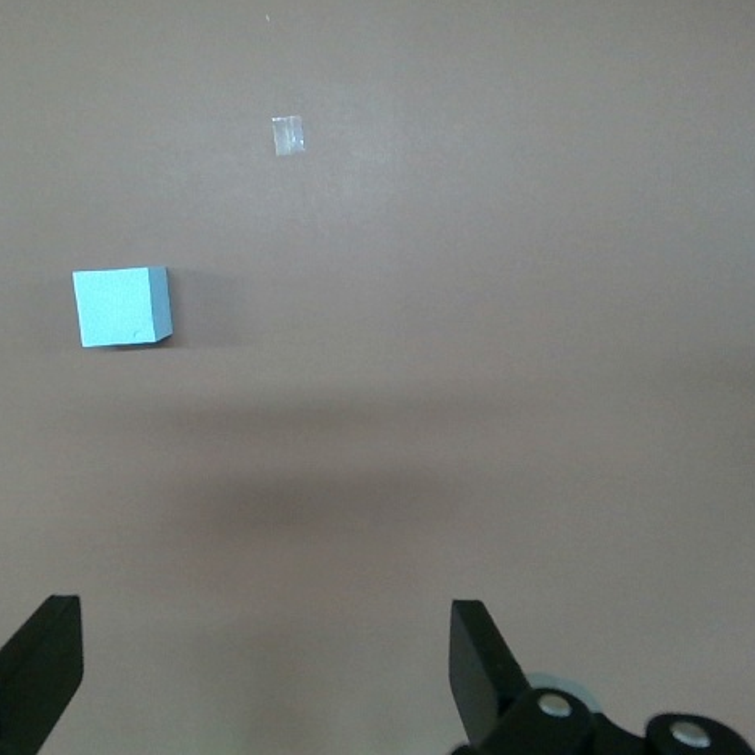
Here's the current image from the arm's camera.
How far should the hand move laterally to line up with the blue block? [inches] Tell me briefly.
Something like 5.4 inches to the left.
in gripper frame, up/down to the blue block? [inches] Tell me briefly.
I'd say 3.5 inches up.
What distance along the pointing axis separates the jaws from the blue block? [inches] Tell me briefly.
About 13.4 inches along the axis.
